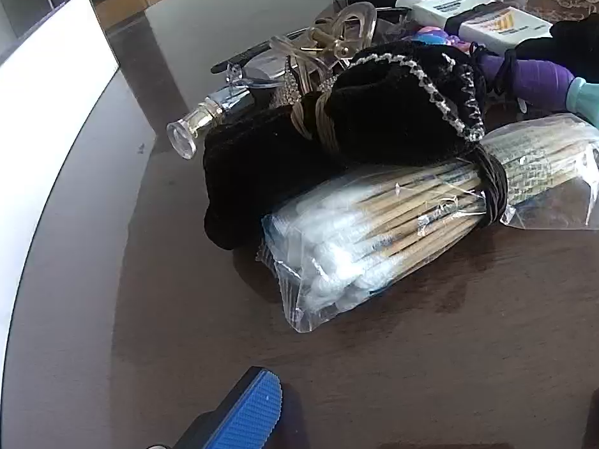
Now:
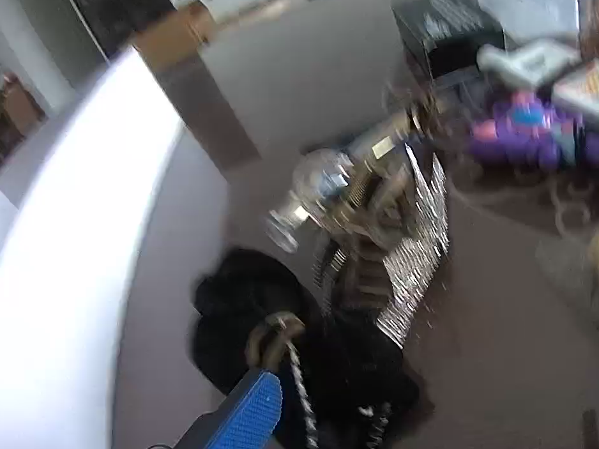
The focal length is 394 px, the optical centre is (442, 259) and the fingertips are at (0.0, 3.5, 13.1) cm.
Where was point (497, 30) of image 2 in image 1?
out of view
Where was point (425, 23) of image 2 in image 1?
out of view
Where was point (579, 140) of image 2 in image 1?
[475, 56]
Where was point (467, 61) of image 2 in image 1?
[386, 4]
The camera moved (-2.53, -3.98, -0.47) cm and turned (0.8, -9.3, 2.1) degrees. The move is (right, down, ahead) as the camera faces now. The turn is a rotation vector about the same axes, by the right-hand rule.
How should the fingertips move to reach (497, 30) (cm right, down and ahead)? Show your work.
Same point in image 1: out of view, so can't triangulate
Depth by eye ~ 23.7 cm
Right of the camera ~ 3.8 cm
Down from the camera ~ -15.8 cm
Offset = (right, down, depth) - fingertips = (3.8, -15.8, 23.7) - (0.0, 3.5, 13.1) = (3.8, -19.3, 10.6) cm
Would closing now pinch that exact spot? no
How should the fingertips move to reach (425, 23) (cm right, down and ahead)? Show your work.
Same point in image 1: out of view, so can't triangulate
Depth by eye ~ 24.6 cm
Right of the camera ~ -1.2 cm
Down from the camera ~ -17.0 cm
Offset = (right, down, depth) - fingertips = (-1.2, -17.0, 24.6) - (0.0, 3.5, 13.1) = (-1.2, -20.5, 11.5) cm
Would closing now pinch that exact spot? no
